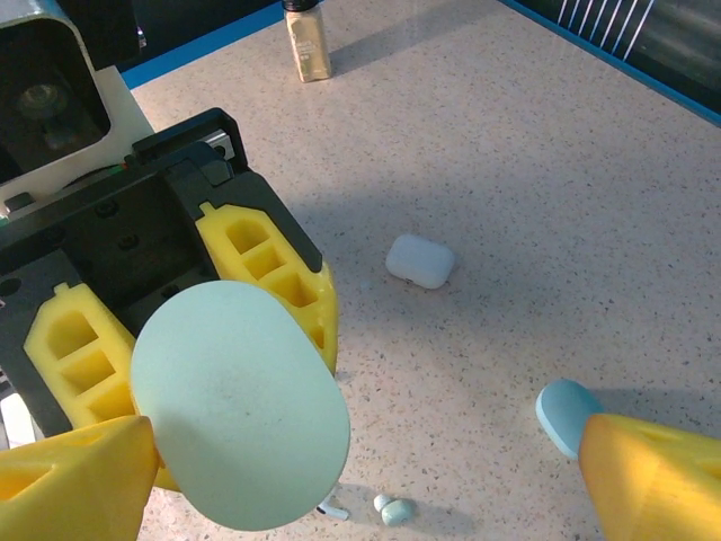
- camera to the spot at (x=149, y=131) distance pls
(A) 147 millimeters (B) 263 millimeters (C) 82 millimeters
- A
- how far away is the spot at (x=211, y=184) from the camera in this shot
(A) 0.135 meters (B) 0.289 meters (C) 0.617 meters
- A
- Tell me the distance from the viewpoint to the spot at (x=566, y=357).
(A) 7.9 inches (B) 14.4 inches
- B
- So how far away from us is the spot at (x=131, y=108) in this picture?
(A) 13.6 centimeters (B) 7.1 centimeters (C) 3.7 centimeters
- A
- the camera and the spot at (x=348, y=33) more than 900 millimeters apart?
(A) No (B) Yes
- A
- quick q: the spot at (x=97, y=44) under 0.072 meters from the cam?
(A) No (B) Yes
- A
